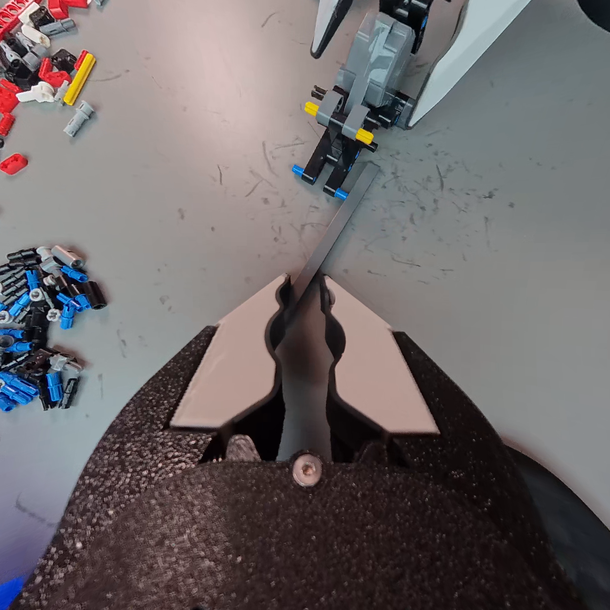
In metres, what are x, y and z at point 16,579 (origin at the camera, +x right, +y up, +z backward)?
(-0.145, -0.139, -0.129)

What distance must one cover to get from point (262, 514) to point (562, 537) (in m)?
0.16

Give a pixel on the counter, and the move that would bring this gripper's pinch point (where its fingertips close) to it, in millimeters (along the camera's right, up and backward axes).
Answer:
[198, 198], offset (-69, 55, -13)

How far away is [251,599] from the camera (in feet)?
0.12

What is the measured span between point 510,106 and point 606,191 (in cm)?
8.1

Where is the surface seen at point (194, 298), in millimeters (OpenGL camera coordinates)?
(-67, 4, -156)

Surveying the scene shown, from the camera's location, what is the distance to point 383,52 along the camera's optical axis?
12.1 centimetres

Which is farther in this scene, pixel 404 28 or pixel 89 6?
pixel 89 6

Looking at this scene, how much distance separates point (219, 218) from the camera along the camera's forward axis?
16.3 cm

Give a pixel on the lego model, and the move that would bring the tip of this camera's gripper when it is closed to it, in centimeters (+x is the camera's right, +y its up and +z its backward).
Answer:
[356, 109], offset (2.6, 8.5, 2.3)

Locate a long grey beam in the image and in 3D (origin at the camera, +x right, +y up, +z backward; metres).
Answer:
[340,224], at (0.022, 0.050, -0.158)

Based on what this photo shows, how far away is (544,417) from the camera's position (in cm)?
14.1

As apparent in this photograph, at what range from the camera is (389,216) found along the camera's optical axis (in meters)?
0.16

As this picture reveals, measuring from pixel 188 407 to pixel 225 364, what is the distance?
0.65 inches

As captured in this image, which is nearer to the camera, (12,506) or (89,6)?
(12,506)

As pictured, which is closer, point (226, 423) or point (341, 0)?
point (226, 423)

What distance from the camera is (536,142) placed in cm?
16.6

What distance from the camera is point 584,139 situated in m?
0.17

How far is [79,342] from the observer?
0.500 feet

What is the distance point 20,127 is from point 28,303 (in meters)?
0.12
